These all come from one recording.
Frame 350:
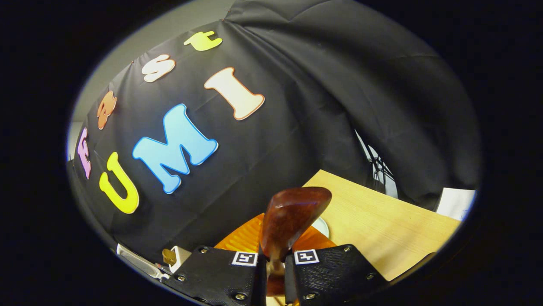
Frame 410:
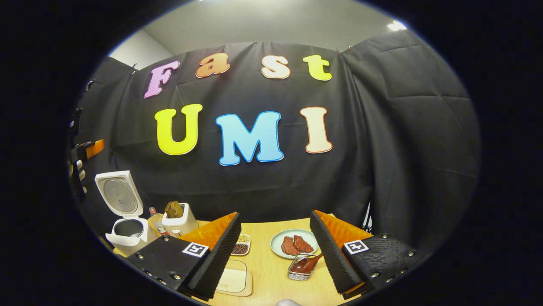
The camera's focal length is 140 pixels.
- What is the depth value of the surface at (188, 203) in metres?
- Around 0.657 m
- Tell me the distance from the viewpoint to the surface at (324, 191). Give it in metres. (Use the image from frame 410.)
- Around 0.769 m
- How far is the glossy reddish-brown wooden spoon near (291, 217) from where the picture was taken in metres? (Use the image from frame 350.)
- Around 0.056 m
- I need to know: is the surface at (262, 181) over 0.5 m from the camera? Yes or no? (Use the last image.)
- Yes
